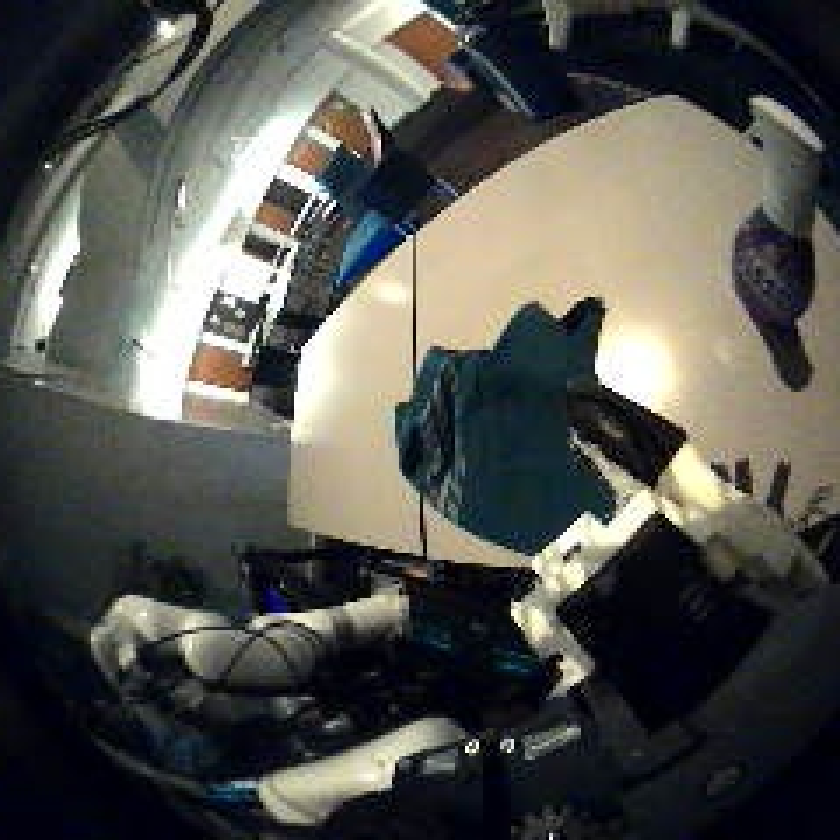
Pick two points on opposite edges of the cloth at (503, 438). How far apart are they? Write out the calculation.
True size ≈ 27.8 cm
Endpoints: (498, 342), (510, 549)
Size in the image = √((510 − 498)² + (549 − 342)²) = 207 px
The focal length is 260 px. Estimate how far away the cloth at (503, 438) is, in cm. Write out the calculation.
Distance = focal length × true size ÷ size in the image = 260 × 27.8 ÷ 207 = 34.9 cm
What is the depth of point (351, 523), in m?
0.628
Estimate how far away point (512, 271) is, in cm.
44.7
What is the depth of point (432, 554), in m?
0.434
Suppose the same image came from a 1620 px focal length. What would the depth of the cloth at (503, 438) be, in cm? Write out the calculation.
Distance = focal length × true size ÷ size in the image = 1620 × 27.8 ÷ 207 = 217.6 cm
